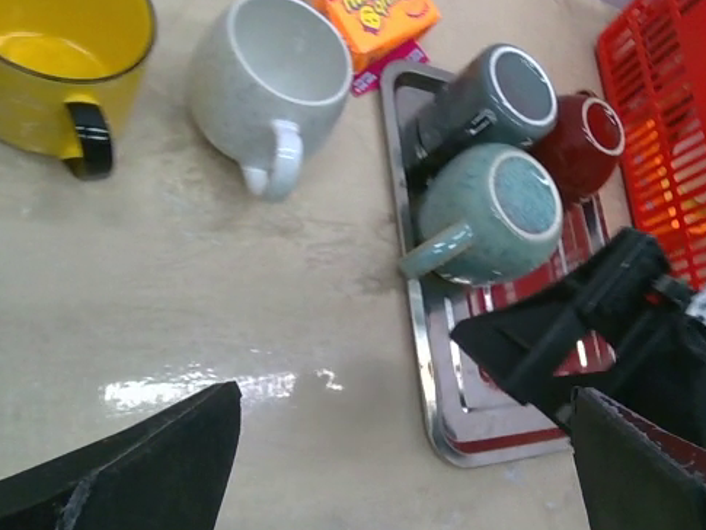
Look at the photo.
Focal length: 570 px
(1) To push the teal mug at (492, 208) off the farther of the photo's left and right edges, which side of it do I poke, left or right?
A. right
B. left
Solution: A
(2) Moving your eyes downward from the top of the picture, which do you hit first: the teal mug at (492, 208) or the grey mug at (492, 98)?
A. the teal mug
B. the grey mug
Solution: B
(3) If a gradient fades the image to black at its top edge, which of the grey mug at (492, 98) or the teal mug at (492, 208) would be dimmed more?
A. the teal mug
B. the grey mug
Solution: B
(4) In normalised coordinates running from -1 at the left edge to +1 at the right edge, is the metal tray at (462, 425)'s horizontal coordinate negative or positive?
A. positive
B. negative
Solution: A
